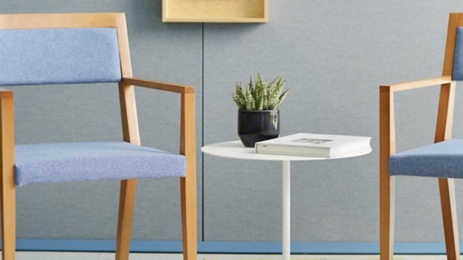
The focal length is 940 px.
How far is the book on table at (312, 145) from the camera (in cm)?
264.1
